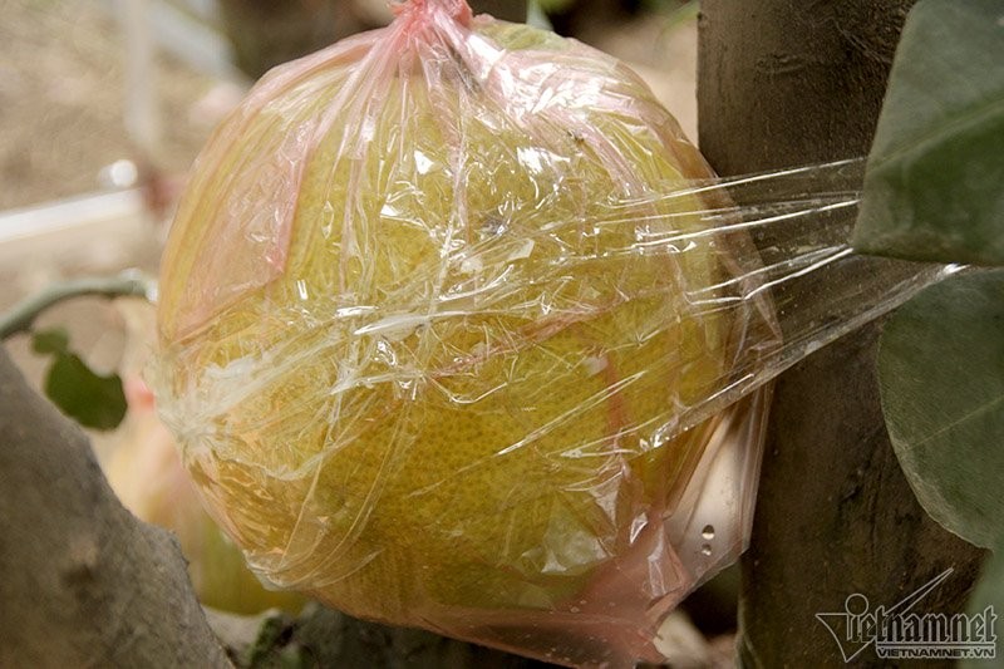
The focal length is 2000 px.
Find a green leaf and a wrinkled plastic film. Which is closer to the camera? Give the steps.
Green leaf: at (85, 393), depth ≈ 65.3 cm
Wrinkled plastic film: at (798, 264), depth ≈ 48.0 cm
Compare the depths: 48.0 < 65.3
Answer: wrinkled plastic film
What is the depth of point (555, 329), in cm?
44.7
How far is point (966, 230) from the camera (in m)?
0.373
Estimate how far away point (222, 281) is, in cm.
46.3
